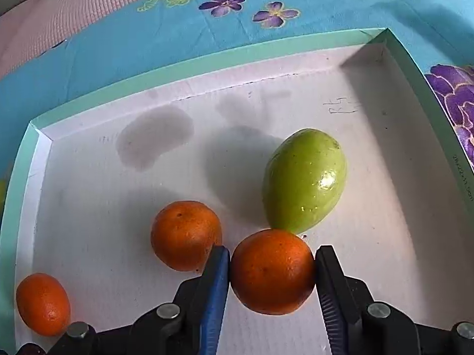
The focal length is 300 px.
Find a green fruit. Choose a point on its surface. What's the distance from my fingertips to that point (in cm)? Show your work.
Where the fingertips would meet: pixel (271, 259), depth: about 12.9 cm
Green fruit: pixel (307, 170), depth: about 13.5 cm
Forward = object depth - fingertip depth = 13.5 - 12.9 = 0.6 cm
Right of the fingertips: about 1.6 cm
Down from the fingertips: about -3.9 cm
Distance = sqrt(forward^2 + right^2 + down^2) = sqrt(0.6^2 + 1.6^2 + (-3.9)^2) = 4.3 cm
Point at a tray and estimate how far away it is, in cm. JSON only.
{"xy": [98, 163], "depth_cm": 19.7}
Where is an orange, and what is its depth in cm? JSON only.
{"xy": [271, 266], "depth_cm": 10.9}
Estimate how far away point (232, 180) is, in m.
0.176
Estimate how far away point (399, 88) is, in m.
0.185
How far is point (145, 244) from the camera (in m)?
0.165
